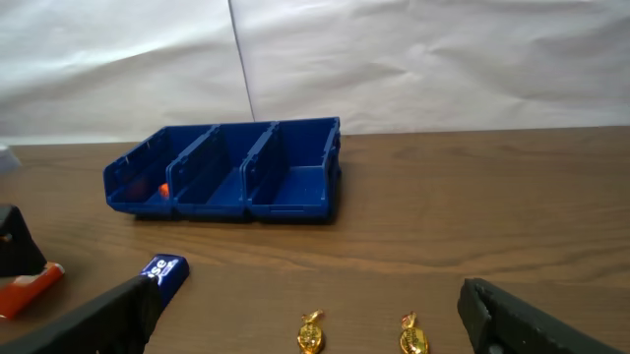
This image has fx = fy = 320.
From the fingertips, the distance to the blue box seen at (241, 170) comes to 296mm.
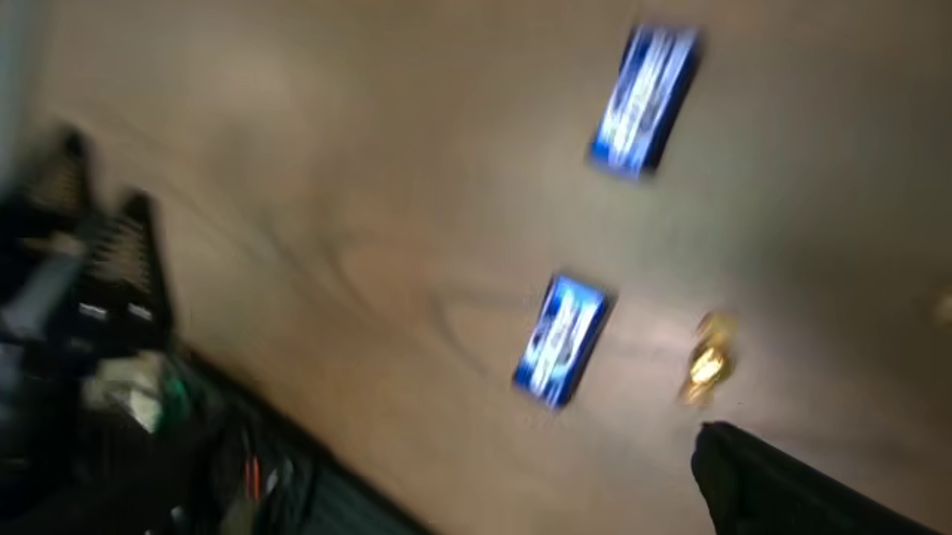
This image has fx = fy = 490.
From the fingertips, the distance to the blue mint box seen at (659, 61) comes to 242mm.
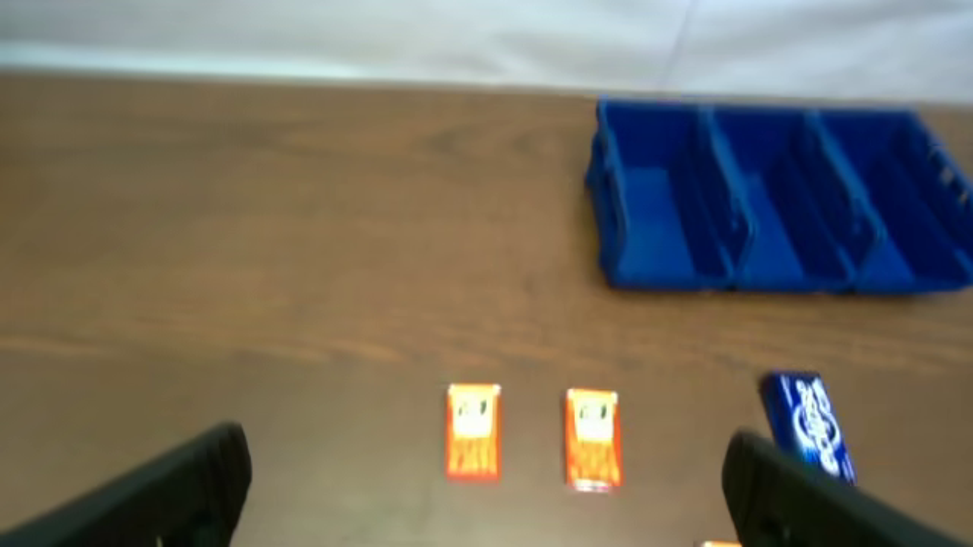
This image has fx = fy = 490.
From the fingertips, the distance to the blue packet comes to 335mm.
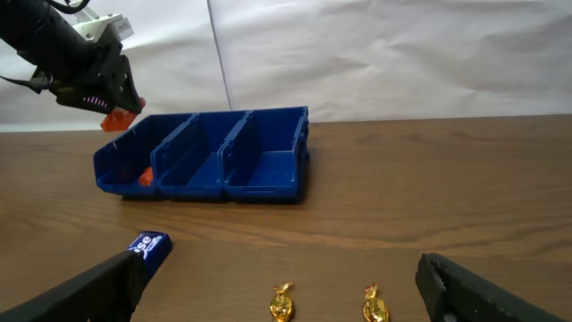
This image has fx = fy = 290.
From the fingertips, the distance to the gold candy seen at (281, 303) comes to 187mm.
